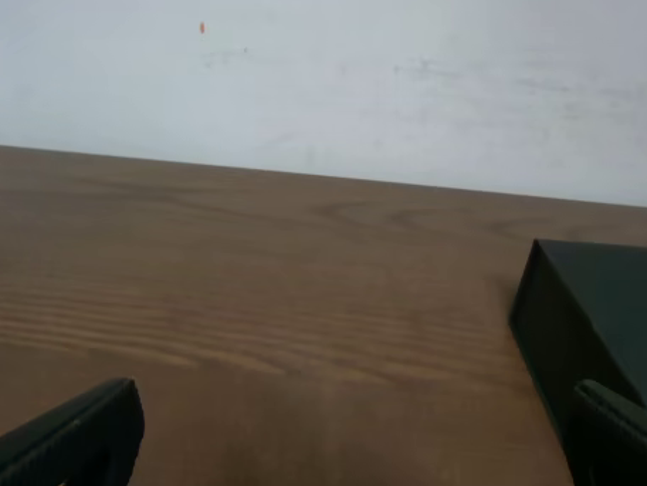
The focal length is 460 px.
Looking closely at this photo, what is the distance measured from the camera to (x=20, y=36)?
0.570 metres

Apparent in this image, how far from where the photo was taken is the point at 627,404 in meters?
0.077

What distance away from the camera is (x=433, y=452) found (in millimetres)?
275

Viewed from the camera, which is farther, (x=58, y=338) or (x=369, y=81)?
(x=369, y=81)

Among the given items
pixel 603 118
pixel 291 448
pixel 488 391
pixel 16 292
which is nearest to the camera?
pixel 291 448

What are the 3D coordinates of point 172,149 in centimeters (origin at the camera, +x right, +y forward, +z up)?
(-20.1, 62.8, 12.4)

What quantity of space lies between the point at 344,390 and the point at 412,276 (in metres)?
0.153

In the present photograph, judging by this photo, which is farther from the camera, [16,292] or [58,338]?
[16,292]

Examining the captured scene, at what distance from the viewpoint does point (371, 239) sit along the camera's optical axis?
1.585 feet

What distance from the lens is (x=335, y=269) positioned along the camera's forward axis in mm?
434

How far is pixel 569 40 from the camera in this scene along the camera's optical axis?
0.520m

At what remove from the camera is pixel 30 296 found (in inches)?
14.80

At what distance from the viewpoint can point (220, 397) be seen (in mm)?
303

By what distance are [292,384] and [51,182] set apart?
16.01 inches

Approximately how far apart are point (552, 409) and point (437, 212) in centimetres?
29.2

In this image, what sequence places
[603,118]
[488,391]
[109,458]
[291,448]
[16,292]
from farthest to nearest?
1. [603,118]
2. [16,292]
3. [488,391]
4. [291,448]
5. [109,458]

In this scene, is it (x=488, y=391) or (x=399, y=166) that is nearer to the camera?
(x=488, y=391)

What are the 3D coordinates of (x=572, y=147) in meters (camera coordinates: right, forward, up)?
(0.328, 0.584, 0.126)

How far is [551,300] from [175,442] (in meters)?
0.258

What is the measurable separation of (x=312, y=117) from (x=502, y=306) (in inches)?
13.25

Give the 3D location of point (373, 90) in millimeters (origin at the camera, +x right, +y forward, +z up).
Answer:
(63, 568, 189)

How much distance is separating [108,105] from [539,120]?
0.552 meters

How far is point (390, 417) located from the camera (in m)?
0.296
